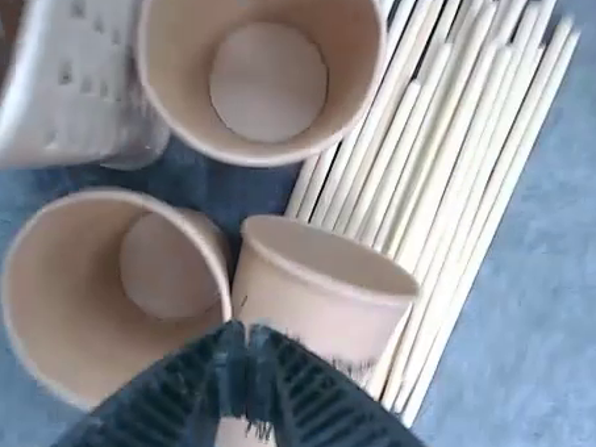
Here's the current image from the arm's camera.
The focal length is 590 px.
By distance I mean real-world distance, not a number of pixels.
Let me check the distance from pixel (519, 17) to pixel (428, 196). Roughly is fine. Estimated: 9 centimeters.
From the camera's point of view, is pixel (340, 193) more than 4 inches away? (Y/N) Y
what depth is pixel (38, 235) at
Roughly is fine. Close to 19 centimeters.
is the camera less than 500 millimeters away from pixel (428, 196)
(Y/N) Y
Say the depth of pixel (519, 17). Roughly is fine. It's 26 centimeters away.
